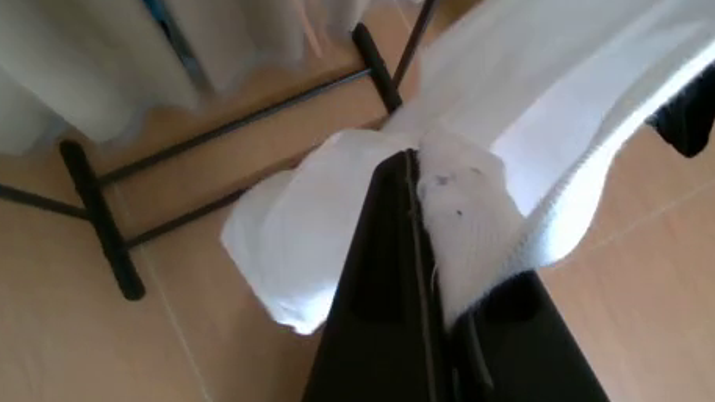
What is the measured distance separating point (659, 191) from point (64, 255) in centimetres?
148.6

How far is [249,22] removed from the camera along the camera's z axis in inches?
43.85

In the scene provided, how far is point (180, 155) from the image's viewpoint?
4.057 ft

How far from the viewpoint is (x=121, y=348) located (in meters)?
1.16

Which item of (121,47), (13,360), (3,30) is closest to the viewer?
(3,30)

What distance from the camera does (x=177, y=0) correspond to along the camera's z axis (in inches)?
32.54

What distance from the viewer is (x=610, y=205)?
1.32 meters

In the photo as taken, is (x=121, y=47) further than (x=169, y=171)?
No

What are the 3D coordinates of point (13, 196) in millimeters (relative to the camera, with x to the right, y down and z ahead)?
(-542, -8, 834)

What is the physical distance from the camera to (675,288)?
129.0 cm

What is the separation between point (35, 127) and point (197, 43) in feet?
1.43

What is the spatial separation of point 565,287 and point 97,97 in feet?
3.79

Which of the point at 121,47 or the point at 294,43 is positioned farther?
the point at 294,43

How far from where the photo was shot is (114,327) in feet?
3.83

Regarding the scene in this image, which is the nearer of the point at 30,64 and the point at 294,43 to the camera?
the point at 30,64

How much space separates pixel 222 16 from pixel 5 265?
743 millimetres

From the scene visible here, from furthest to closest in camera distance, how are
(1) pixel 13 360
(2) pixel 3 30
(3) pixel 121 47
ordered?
1. (1) pixel 13 360
2. (3) pixel 121 47
3. (2) pixel 3 30

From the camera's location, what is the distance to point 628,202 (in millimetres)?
1321

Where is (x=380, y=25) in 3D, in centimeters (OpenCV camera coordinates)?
(6.3, -46.1, 133.0)

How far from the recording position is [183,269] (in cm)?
120.2

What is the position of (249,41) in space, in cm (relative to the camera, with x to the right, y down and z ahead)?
(-24.6, -37.0, 118.6)

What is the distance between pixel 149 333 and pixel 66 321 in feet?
0.59

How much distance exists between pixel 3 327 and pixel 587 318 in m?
1.35
